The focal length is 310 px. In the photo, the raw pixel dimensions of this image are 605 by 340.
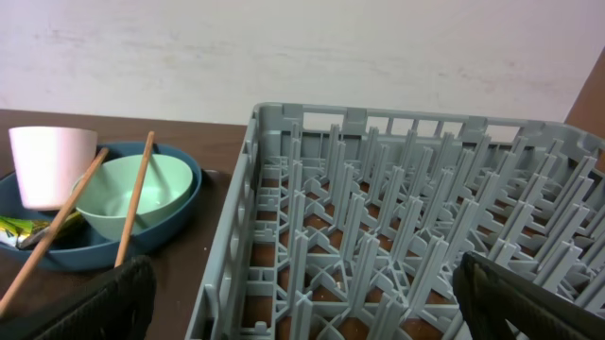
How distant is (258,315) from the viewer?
0.861 ft

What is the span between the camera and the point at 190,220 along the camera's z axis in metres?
0.352

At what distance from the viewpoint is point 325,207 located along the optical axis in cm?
39.2

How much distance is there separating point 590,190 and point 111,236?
22.57 inches

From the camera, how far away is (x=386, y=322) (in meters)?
0.240

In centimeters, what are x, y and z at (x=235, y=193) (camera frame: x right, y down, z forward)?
(-5.1, 2.0, 24.5)

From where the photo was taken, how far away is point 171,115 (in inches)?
23.74

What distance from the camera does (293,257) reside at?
238 millimetres

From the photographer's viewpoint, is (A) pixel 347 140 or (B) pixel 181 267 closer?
(B) pixel 181 267

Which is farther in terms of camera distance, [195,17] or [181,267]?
[195,17]

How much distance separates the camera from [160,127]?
575 millimetres

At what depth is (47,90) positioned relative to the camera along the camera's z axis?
57.5cm

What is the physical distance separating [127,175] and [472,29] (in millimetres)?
595

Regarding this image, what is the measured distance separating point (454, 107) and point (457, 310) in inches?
17.76

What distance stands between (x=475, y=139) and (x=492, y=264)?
424mm

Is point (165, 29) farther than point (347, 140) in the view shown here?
Yes

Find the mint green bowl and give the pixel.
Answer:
[146,195]

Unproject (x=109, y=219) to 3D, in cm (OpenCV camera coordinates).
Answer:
(-17.5, 4.7, 28.0)
